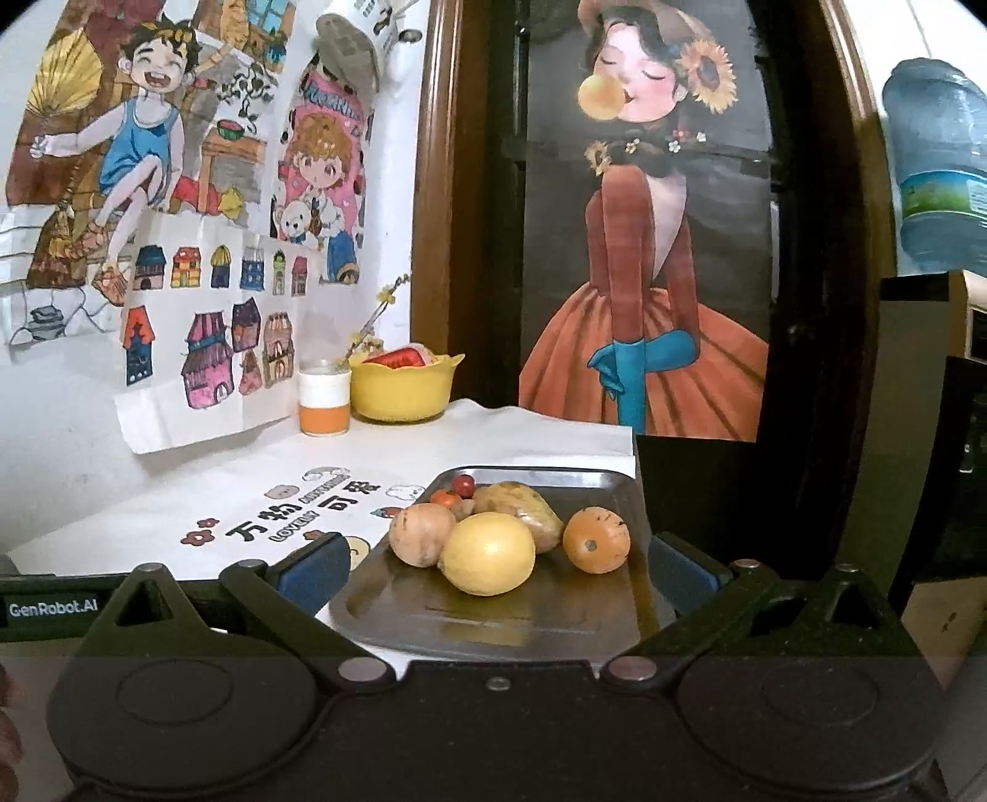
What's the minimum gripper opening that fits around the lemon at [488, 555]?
5.7 centimetres
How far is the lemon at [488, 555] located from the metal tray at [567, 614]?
6.3 centimetres
